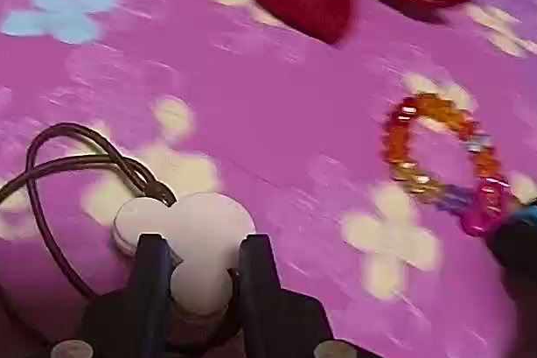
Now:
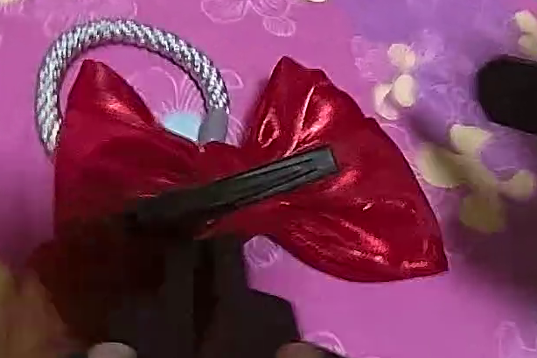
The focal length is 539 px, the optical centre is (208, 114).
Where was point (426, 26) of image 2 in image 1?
out of view
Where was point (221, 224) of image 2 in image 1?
out of view
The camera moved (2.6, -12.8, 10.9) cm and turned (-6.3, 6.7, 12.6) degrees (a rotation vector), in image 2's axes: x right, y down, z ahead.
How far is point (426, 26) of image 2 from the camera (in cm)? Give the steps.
In image 1: out of view, so can't triangulate
Depth by eye ≈ 20.5 cm
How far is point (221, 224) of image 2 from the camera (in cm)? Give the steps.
In image 1: out of view, so can't triangulate
Depth by eye ≈ 13.0 cm
